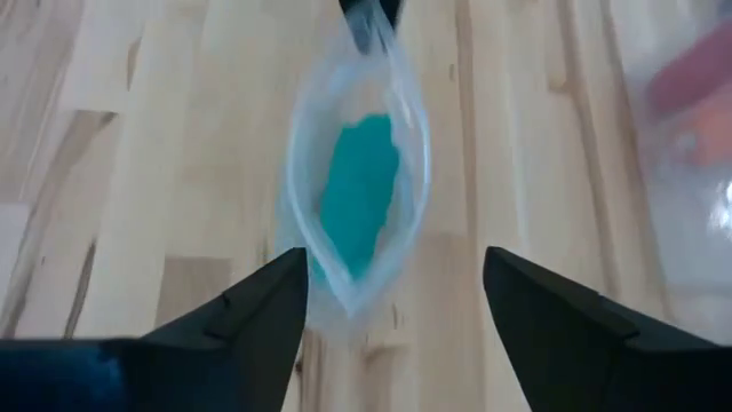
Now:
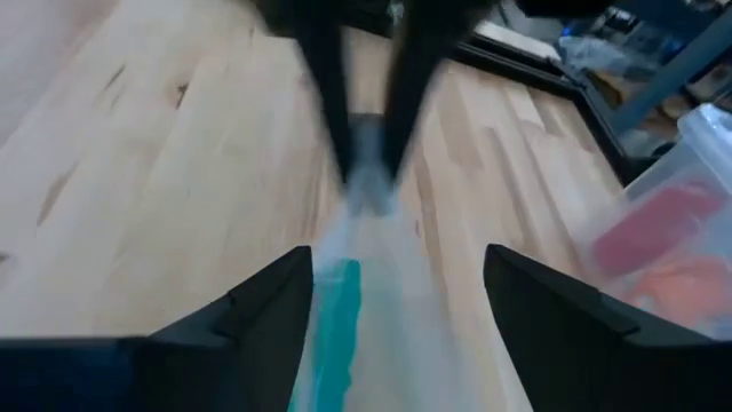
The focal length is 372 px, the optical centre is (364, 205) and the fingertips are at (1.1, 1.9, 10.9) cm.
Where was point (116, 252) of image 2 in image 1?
[192, 101]
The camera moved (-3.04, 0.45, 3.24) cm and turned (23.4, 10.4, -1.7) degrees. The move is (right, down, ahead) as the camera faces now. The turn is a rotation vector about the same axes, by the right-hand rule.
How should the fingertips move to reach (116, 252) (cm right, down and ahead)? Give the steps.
Same point in image 1: (192, 101)
Lens distortion: small, but the point shifts too little to triangulate reliably
Depth ~ 22.4 cm
Right of the camera ~ -15.1 cm
Down from the camera ~ 2.9 cm
Offset = (right, down, depth) - fingertips = (-15.1, 2.9, 22.4) - (1.1, 1.9, 10.9) = (-16.2, 1.0, 11.5) cm
Would the fingertips close on that exact spot? no
